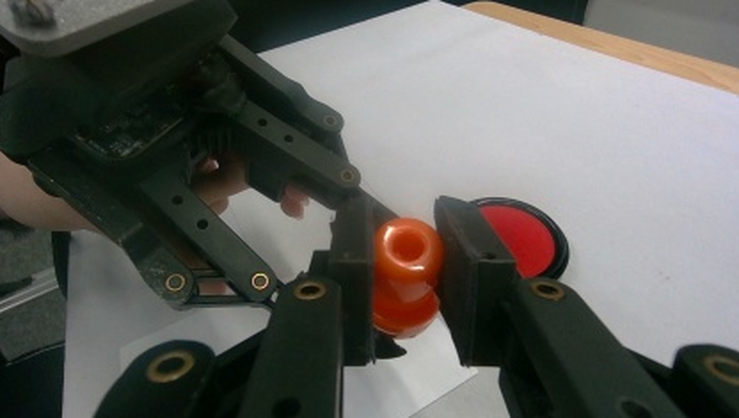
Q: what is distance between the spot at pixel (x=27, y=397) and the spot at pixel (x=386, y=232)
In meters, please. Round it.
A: Roughly 0.34 m in a straight line.
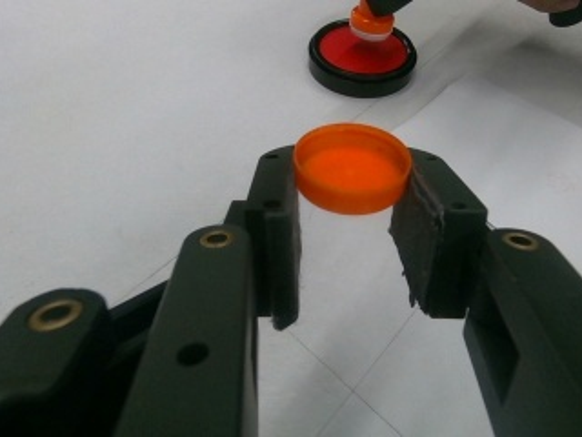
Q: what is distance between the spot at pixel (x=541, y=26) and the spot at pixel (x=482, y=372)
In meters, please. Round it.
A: Roughly 0.32 m in a straight line.
